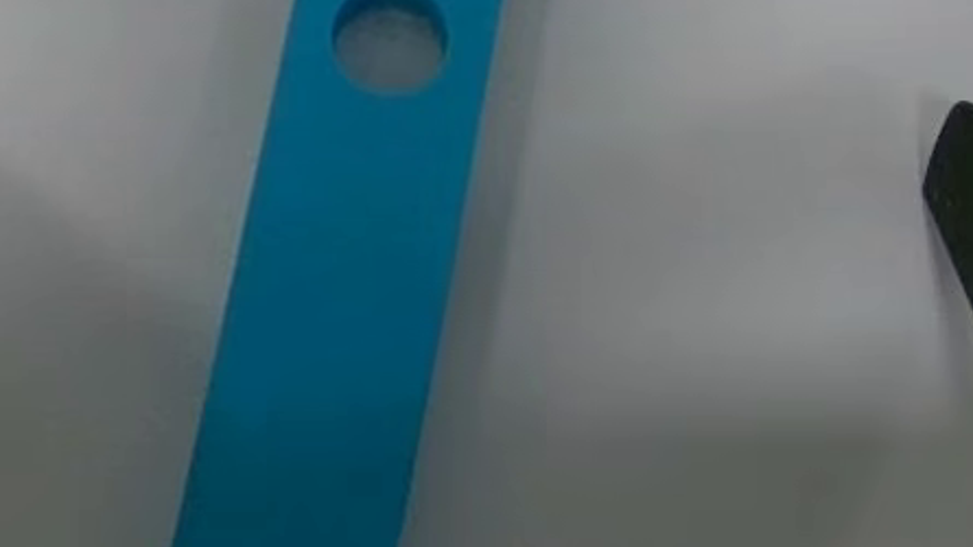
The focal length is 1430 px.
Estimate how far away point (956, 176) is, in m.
0.123
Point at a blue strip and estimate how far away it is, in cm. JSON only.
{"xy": [320, 383], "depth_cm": 12.1}
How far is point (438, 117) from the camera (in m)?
0.126
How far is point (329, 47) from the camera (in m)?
0.127
